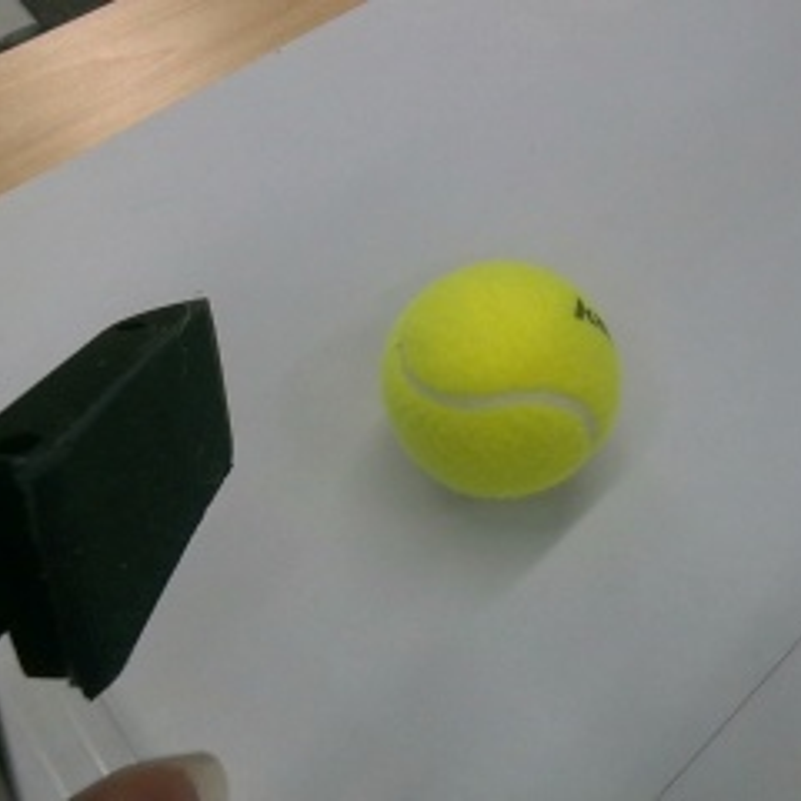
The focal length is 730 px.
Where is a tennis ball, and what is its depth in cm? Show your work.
Position in the image: (498, 368)
Opposite edges: (390, 421), (609, 339)
Span in pixels = √((609 − 390)² + (421 − 339)²) = 234 px
Actual span ≈ 6.1 cm
Distance from the camera = focal length × actual span / span in pixels = 730 × 6.1 / 234 = 19.0 cm
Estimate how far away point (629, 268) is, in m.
0.264
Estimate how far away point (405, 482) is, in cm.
22.6
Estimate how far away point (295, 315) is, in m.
0.250
